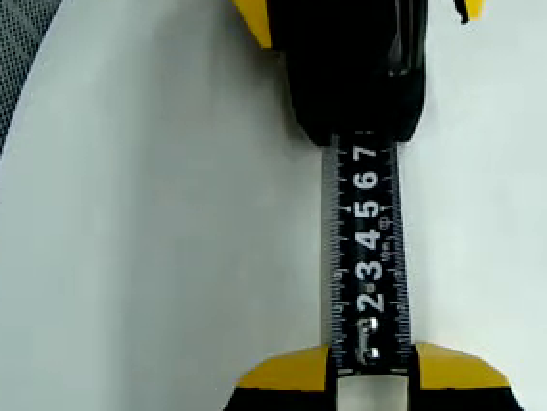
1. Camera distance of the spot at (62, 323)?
around 16.2 centimeters
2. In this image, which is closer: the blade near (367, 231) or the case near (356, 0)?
the case
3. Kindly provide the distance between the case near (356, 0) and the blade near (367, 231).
around 6.8 centimeters
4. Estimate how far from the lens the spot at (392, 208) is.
around 12.2 centimeters
